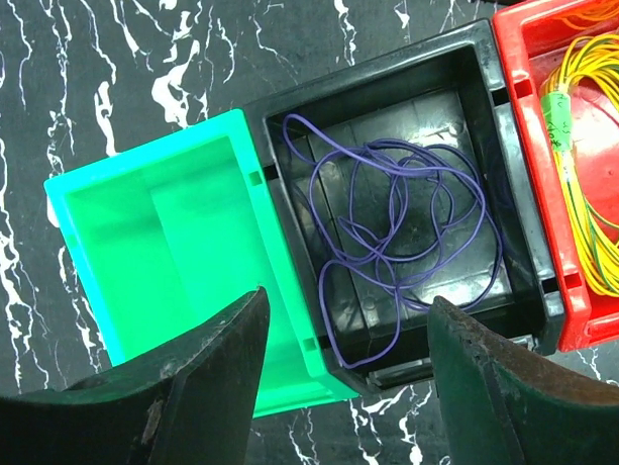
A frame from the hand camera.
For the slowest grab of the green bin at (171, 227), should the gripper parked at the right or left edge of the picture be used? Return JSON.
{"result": "right"}
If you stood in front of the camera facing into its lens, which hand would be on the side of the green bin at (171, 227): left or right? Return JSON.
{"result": "right"}
